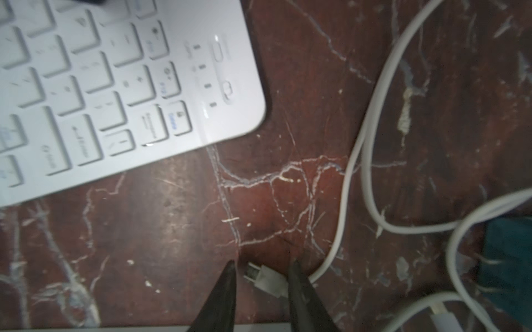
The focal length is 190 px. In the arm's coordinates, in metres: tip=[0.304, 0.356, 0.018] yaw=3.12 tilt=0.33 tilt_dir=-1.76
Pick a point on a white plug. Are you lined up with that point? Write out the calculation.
White plug: at (266, 280)
Going straight down, the gripper lands at: (261, 261)
Offset right in the picture ≈ 0.003 m
Offset up in the picture ≈ -0.009 m
Picture right, in the arm's axes = (cos(yaw), sin(yaw)) = (cos(3.12), sin(3.12)) = (-1.000, 0.022)
Picture up, in the arm's axes = (-sin(yaw), cos(yaw)) = (-0.022, -1.000)
Move = offset right × picture right + offset up × picture up = 0.003 × (-1.000, 0.022) + (-0.009) × (-0.022, -1.000) = (-0.003, 0.009) m
Goal = tip + move = (0.304, 0.356) + (-0.003, 0.009) = (0.301, 0.365) m
Distance to move = √((-0.003)² + 0.009²) = 0.009 m
Lined up (within 0.02 m)? 0.009 < 0.02, so yes
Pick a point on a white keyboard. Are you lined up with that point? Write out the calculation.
White keyboard: at (86, 86)
Going straight down, the gripper lands at: (261, 261)
Offset right in the picture ≈ -0.082 m
Offset up in the picture ≈ 0.084 m
Picture right, in the arm's axes = (cos(yaw), sin(yaw)) = (cos(3.12), sin(3.12)) = (-1.000, 0.022)
Picture up, in the arm's axes = (-sin(yaw), cos(yaw)) = (-0.022, -1.000)
Move = offset right × picture right + offset up × picture up = -0.082 × (-1.000, 0.022) + 0.084 × (-0.022, -1.000) = (0.080, -0.086) m
Goal = tip + move = (0.304, 0.356) + (0.080, -0.086) = (0.384, 0.270) m
Distance to move = √(0.080² + (-0.086)²) = 0.117 m
Lined up (within 0.02 m)? 0.117 ≥ 0.02, so no
